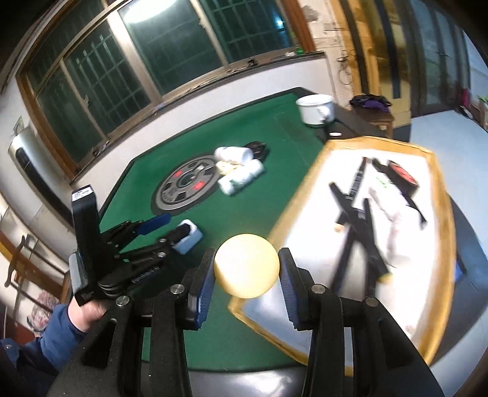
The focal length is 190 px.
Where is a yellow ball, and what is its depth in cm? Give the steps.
Pixel: (246, 269)
Endpoints: (246, 233), (246, 299)
Size in the image = 299 - 233 = 66 px
Actual size ≈ 3.9 cm
Distance from the camera = focal length * actual size / size in the image = 190 * 3.9 / 66 = 11.2 cm
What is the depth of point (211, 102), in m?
1.25
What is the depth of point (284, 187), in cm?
30.8
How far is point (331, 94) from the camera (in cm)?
128.3
